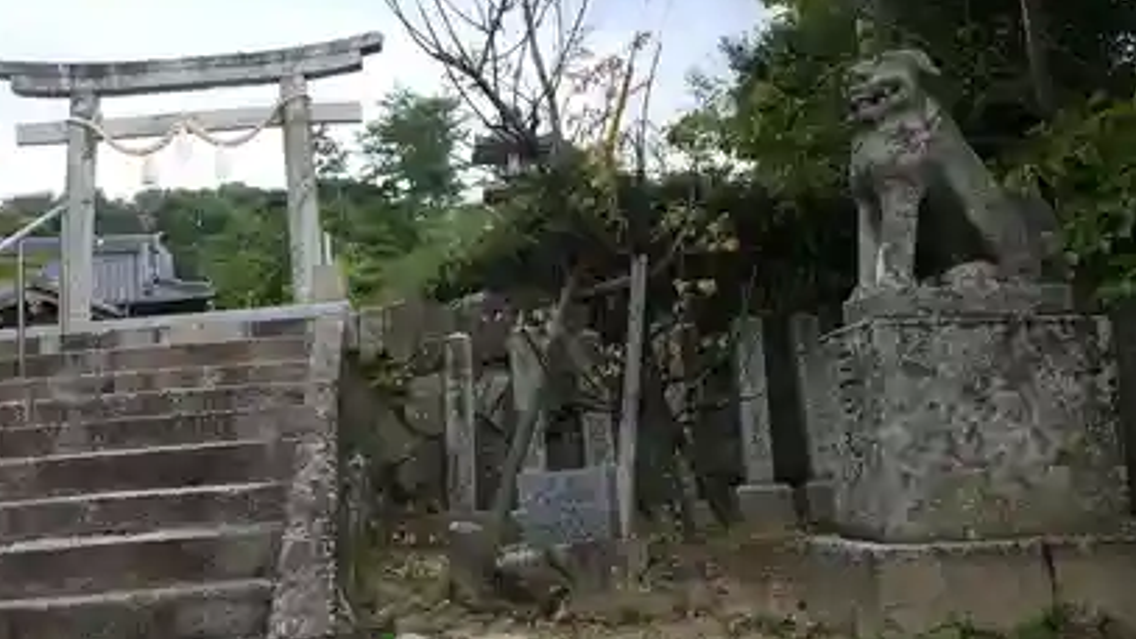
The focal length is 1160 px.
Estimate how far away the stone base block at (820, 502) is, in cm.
901.6
